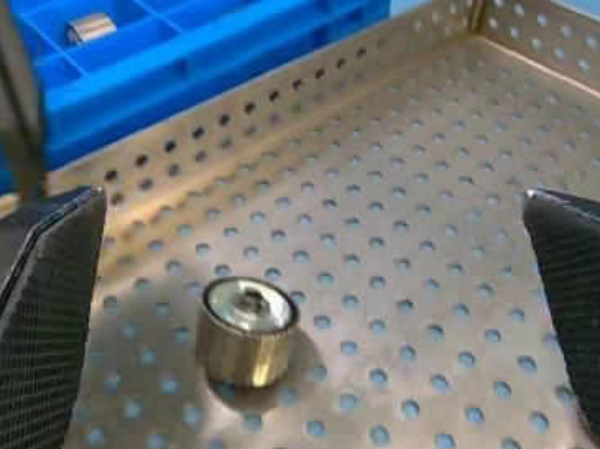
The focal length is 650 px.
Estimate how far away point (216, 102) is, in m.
0.29
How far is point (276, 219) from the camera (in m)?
0.29
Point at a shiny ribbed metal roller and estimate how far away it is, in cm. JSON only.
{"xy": [245, 324], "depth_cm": 21.5}
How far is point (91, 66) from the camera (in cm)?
33.4
